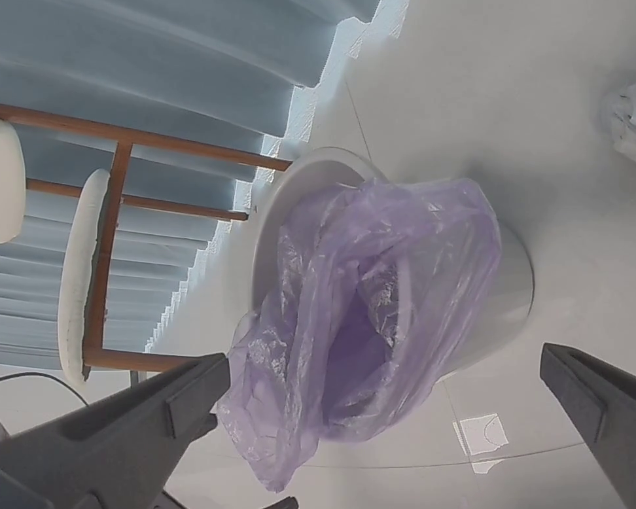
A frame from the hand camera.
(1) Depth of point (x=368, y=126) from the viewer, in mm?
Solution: Roughly 586 mm from the viewpoint.
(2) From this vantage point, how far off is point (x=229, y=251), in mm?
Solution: Roughly 1141 mm.
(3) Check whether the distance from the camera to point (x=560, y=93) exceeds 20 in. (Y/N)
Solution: N
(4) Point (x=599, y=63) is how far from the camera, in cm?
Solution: 25 cm from the camera.
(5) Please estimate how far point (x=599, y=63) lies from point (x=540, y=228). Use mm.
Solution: About 200 mm, straight-line.
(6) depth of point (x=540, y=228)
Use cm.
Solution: About 32 cm from the camera.
